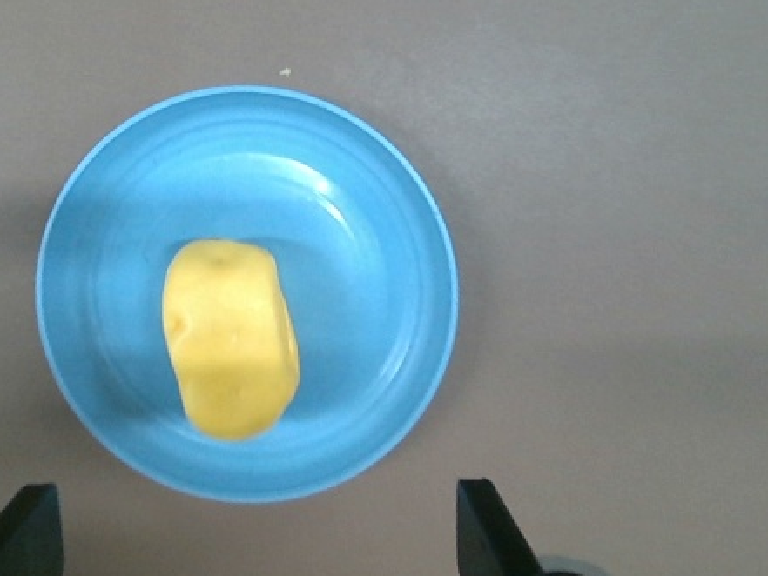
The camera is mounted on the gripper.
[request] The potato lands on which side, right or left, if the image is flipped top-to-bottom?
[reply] left
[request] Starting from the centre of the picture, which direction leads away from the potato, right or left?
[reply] right
